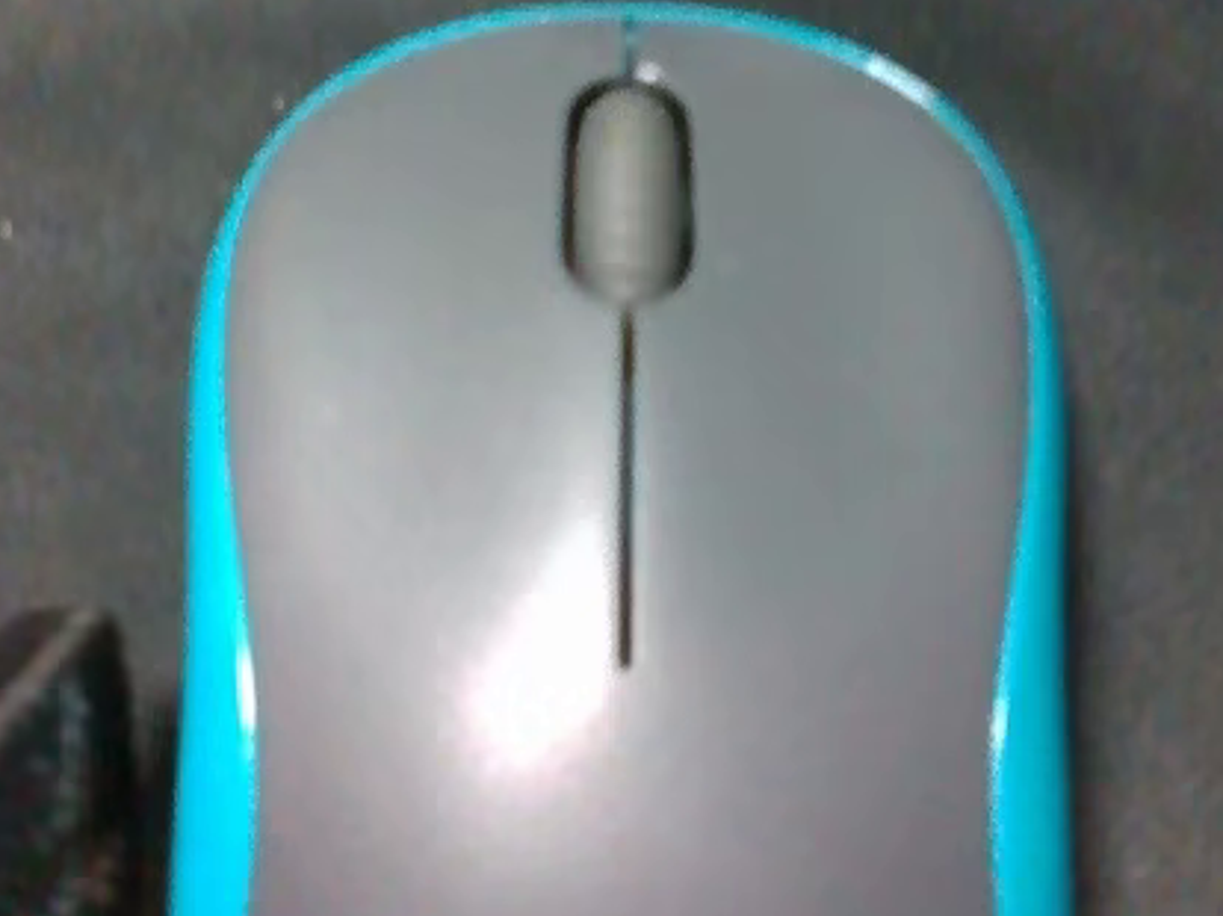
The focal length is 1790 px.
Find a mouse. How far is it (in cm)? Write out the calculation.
Position in the image: (630, 409)
Opposite edges: (187, 487), (1064, 487)
Size in the image = 1064 - 187 = 877 px
Actual size ≈ 5.4 cm
Distance from the camera = focal length · actual size / size in the image = 1790 · 5.4 / 877 = 11.0 cm
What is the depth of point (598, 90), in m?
0.118
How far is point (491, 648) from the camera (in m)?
0.101
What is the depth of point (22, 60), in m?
0.142
